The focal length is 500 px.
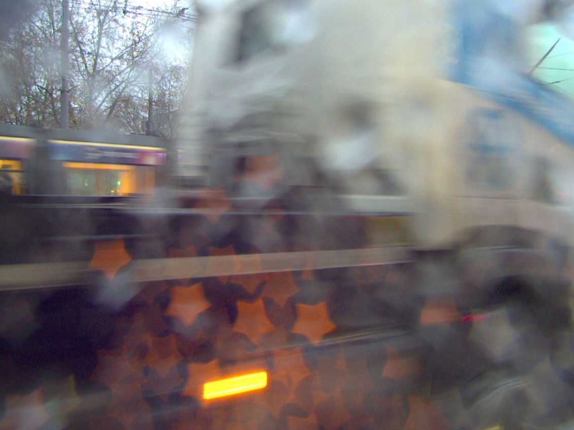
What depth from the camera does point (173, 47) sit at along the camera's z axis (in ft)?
9.72

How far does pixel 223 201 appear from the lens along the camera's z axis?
234cm

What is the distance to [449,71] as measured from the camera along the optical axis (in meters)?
1.85

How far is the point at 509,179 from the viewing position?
7.09 ft

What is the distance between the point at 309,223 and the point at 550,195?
1.13 m

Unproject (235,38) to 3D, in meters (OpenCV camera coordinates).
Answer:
(-0.25, -0.82, 2.38)

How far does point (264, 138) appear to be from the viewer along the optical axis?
2.30 metres

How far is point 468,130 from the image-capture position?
1978mm

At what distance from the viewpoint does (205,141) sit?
2.35 m

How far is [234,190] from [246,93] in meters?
0.44

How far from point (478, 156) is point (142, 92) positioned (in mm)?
2076

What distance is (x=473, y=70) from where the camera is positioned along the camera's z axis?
202 centimetres

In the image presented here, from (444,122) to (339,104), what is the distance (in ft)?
1.26

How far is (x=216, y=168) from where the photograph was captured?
236 centimetres

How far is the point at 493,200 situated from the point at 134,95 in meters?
2.41

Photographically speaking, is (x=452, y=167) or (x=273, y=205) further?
(x=273, y=205)

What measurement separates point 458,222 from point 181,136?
1.60 m

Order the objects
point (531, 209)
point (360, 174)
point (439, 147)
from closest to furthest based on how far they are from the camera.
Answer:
point (360, 174) < point (439, 147) < point (531, 209)

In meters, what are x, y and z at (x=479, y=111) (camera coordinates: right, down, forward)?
(0.75, -0.39, 2.04)

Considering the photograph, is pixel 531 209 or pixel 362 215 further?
pixel 531 209

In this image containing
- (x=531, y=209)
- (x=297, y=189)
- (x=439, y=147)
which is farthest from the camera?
(x=531, y=209)

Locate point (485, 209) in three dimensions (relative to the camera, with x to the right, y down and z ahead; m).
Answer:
(0.77, -0.02, 2.07)

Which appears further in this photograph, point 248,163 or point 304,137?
point 248,163
